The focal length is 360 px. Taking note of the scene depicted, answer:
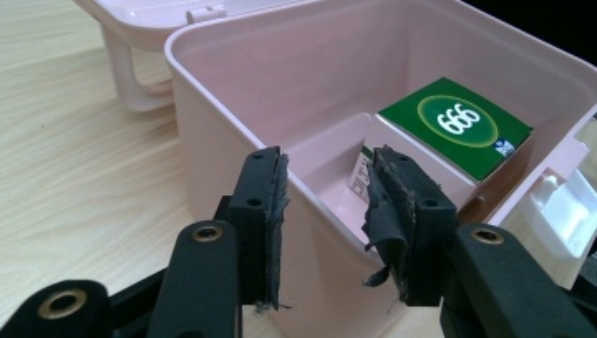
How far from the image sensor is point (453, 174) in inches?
8.24

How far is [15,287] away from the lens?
20.2cm

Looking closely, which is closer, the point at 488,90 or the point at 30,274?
the point at 30,274

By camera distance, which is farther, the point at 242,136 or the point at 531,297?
the point at 242,136

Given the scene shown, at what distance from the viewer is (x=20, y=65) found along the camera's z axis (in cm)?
32.7

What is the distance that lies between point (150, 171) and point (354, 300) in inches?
7.72

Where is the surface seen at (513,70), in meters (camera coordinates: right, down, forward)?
(0.150, -0.069, 0.248)

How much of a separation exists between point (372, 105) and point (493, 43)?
0.372 feet

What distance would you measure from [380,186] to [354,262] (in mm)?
25

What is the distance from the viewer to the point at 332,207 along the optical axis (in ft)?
0.887

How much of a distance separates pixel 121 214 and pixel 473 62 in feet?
0.900

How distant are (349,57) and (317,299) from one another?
19.5cm

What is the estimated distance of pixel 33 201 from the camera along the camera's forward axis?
23.9 cm

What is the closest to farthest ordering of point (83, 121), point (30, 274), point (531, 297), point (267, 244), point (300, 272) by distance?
1. point (531, 297)
2. point (267, 244)
3. point (300, 272)
4. point (30, 274)
5. point (83, 121)

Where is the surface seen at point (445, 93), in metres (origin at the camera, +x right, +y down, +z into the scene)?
(0.106, -0.054, 0.258)

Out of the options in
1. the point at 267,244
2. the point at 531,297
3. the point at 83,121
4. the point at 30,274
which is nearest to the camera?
the point at 531,297

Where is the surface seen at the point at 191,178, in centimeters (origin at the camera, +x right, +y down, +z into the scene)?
(-6.3, 0.5, 21.1)

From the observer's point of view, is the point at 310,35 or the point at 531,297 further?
the point at 310,35

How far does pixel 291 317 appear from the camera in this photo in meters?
0.186

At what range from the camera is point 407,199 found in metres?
0.082

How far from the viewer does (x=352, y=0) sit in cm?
24.5

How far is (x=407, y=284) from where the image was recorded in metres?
0.081

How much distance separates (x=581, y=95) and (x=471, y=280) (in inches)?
8.80
